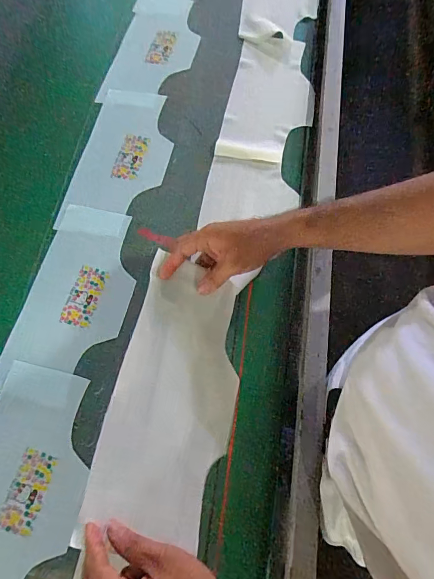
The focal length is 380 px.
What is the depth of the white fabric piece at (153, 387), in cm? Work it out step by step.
Edges: (165, 253), (79, 541)
Physical size ≈ 35.2 cm
Size in the image = √((165 − 79)² + (541 − 253)²) = 301 px
Depth = focal length × physical size / size in the image = 380 × 35.2 / 301 = 44.4 cm
